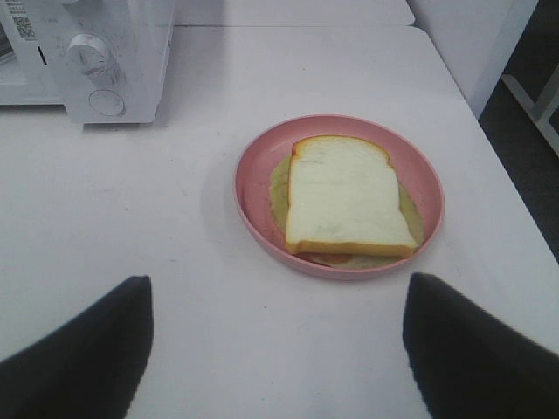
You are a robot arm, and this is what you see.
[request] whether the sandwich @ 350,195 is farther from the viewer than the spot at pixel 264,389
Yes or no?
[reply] Yes
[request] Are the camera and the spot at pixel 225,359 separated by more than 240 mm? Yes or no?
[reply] Yes
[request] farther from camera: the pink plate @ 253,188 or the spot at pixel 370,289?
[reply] The pink plate @ 253,188
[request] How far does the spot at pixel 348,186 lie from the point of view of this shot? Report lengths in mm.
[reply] 407 mm
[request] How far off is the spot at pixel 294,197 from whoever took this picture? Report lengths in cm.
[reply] 39.4 cm
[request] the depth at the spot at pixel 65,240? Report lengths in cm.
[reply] 41.8 cm
